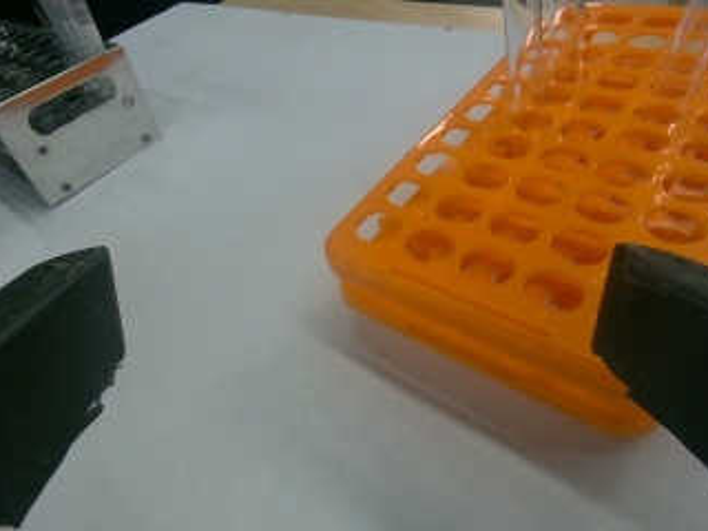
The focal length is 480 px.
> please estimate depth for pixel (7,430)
56 mm.
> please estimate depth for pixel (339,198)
284 mm.
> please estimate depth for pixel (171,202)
309 mm.
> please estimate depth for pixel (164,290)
252 mm.
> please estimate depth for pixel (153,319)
239 mm.
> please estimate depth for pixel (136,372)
218 mm.
